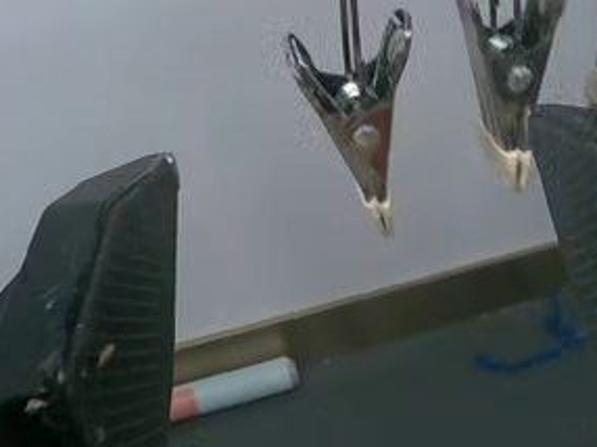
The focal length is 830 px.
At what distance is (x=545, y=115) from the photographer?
102 mm

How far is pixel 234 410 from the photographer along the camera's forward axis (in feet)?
2.938

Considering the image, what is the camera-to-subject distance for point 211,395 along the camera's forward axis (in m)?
0.899

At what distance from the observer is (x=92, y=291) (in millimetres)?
74

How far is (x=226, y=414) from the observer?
89.4 cm

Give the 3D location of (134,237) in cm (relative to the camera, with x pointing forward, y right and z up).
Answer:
(8.7, -1.7, -0.1)

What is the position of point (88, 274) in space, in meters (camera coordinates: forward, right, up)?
(0.075, -0.019, -0.004)

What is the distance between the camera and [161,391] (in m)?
0.091

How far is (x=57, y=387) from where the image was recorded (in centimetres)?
6.7

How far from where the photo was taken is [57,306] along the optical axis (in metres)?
0.073

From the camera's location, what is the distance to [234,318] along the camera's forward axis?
3.064ft
